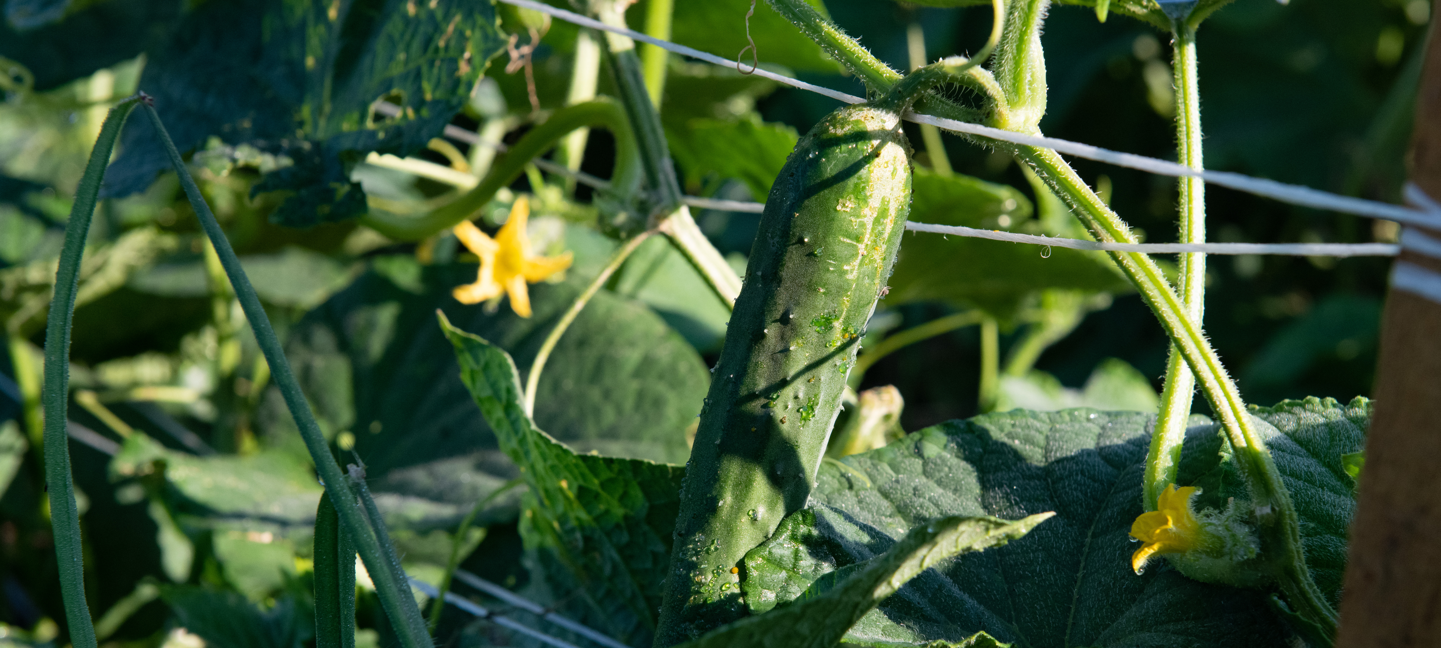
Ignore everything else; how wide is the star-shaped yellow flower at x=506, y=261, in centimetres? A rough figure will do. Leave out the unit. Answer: 4
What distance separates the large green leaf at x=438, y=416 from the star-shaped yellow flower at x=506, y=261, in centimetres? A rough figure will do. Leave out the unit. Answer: 7
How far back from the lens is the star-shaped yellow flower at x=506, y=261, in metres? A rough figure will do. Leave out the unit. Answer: 0.37
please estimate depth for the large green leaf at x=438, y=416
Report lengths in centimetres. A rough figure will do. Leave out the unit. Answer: 40
